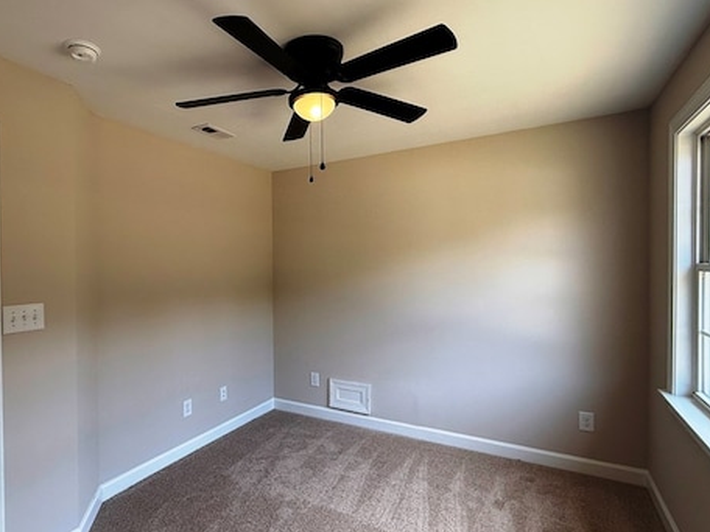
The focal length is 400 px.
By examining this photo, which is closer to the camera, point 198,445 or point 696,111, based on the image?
point 696,111

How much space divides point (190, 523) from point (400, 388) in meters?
1.92

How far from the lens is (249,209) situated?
147 inches

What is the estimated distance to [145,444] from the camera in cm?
263

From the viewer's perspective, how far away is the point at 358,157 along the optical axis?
364cm

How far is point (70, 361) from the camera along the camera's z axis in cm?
190

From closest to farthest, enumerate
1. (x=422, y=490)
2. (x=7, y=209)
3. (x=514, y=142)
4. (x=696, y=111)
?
(x=7, y=209) < (x=696, y=111) < (x=422, y=490) < (x=514, y=142)

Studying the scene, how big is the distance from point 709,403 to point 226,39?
2.76 metres

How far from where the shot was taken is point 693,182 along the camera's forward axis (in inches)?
90.2

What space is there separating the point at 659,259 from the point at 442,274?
1.31 meters

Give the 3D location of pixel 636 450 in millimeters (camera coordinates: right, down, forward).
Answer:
(1790, 1206, 2879)

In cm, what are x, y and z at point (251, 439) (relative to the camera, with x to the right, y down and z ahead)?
(-89, 146, 327)

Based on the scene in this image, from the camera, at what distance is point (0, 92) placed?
1629 millimetres

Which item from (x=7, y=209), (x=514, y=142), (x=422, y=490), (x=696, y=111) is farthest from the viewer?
(x=514, y=142)

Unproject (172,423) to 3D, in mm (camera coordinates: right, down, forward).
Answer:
(-1387, 1188, 2853)

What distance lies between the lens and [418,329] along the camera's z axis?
3.45 metres

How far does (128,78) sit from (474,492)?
3137mm

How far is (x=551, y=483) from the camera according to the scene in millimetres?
2831

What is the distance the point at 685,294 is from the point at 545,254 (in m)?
0.85

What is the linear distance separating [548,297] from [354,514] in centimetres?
196

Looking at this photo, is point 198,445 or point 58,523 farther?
point 198,445

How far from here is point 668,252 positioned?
241 cm

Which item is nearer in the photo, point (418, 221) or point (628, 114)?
point (628, 114)
